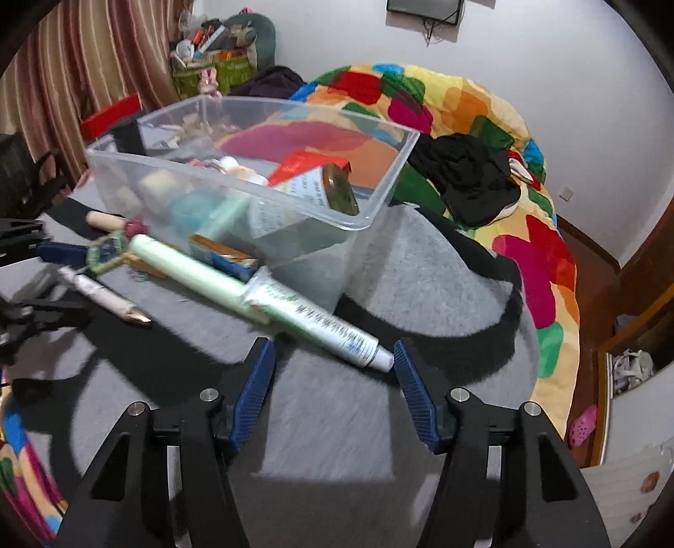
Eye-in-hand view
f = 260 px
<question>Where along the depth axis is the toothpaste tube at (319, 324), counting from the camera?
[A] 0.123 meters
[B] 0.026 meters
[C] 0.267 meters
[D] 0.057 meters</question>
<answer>A</answer>
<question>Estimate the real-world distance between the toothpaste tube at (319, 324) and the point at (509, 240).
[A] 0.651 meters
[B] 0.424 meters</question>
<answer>B</answer>
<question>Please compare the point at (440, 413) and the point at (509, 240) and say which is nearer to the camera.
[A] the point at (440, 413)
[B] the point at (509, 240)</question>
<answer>A</answer>
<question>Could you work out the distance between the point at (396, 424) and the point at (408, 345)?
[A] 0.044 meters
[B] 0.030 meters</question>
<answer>A</answer>
